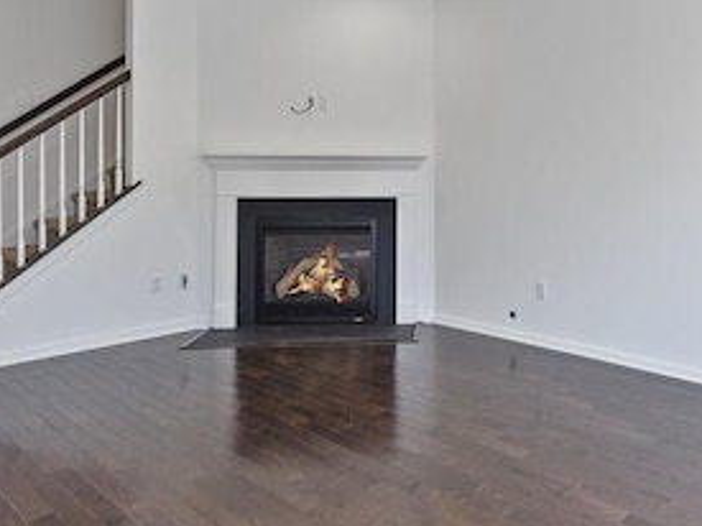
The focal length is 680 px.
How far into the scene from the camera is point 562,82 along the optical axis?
4.16 metres

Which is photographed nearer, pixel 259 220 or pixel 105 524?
pixel 105 524

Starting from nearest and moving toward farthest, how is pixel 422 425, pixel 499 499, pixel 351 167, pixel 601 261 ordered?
pixel 499 499, pixel 422 425, pixel 601 261, pixel 351 167

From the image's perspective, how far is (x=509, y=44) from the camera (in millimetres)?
4477

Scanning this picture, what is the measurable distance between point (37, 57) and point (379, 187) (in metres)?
2.86

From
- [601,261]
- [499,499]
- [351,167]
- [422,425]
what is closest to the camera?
[499,499]

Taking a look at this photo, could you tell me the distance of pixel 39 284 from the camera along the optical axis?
4.98m

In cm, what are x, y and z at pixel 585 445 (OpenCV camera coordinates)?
(104, 80, 300)

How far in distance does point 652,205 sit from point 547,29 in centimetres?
138

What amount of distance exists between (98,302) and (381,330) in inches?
73.1

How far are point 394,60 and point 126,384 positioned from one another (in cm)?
276

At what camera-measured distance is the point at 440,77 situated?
5.08 metres

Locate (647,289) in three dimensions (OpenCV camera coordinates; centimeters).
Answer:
(174, 17, 383)

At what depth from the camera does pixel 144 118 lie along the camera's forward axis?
5.24 meters

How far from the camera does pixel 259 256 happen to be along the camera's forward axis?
543cm

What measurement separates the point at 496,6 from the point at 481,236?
5.40 ft

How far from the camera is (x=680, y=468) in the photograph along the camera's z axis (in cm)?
270

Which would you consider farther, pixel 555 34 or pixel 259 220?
pixel 259 220

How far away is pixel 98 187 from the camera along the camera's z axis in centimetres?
552

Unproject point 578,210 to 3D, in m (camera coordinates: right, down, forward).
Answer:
(1.44, -0.32, 4.18)

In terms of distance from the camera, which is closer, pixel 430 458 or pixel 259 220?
pixel 430 458

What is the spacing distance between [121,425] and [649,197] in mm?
2938

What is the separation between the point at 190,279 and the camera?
18.1ft
